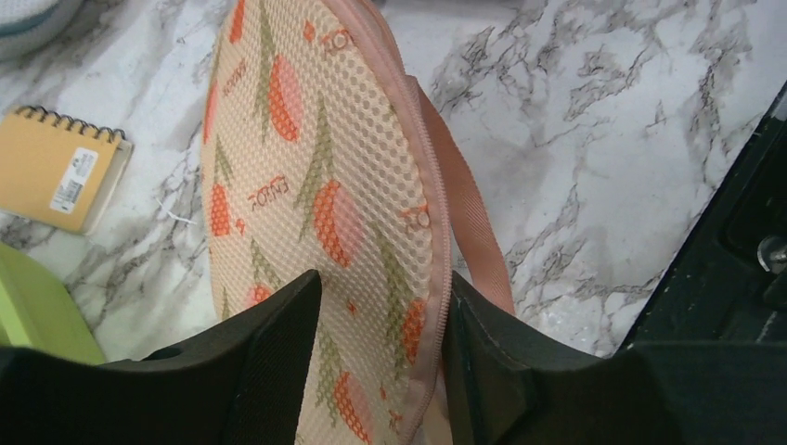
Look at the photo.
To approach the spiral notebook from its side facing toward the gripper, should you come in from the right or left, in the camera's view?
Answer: right
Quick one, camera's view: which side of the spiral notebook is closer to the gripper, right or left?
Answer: right
